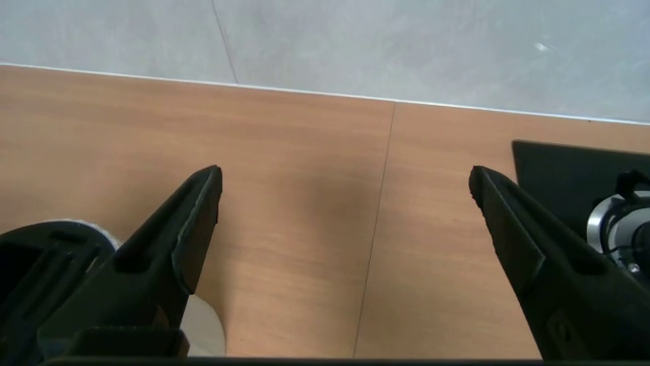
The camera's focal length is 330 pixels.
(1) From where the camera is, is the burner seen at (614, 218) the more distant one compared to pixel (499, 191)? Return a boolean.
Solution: True
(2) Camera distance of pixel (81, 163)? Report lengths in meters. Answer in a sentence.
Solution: The depth of pixel (81, 163) is 0.582 m.
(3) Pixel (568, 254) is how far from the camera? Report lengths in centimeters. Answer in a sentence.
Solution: The distance from the camera to pixel (568, 254) is 8.4 cm.
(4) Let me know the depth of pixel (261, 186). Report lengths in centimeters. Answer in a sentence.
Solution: Pixel (261, 186) has a depth from the camera of 51.6 cm.
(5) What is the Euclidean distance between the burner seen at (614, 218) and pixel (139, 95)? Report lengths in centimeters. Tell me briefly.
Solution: Straight-line distance, the burner seen at (614, 218) to pixel (139, 95): 81.5 cm.
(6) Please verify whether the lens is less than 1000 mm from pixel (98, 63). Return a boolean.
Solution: True
